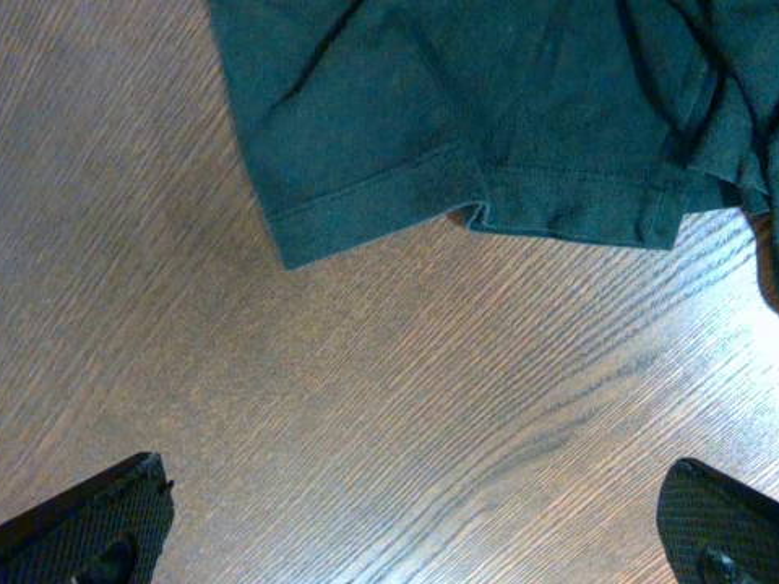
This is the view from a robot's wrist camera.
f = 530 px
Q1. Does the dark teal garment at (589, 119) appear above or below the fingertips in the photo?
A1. above

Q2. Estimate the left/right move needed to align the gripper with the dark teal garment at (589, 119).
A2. right: 6.5 cm

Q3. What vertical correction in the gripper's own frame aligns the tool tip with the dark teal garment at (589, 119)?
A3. up: 4.8 cm

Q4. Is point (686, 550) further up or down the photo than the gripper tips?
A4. down

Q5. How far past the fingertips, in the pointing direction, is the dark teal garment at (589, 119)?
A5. 13.3 cm

